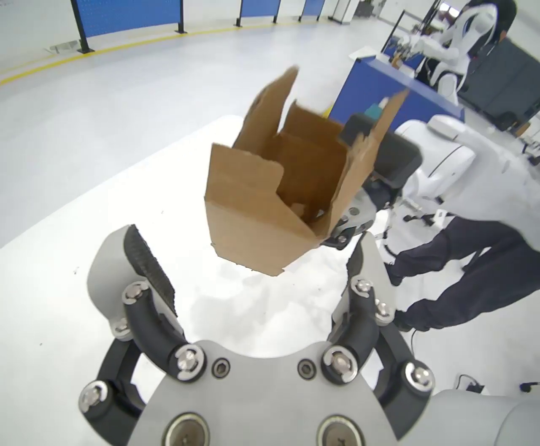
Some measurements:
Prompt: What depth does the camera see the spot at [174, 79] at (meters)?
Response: 1.984 meters

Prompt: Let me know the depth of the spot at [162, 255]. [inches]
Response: 14.6 inches

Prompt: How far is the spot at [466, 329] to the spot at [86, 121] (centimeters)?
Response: 300.2 centimeters

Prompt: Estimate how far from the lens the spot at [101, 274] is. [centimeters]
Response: 8.0 centimeters

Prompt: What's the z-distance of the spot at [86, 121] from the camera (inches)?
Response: 55.4 inches

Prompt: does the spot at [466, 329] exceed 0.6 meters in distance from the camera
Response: yep

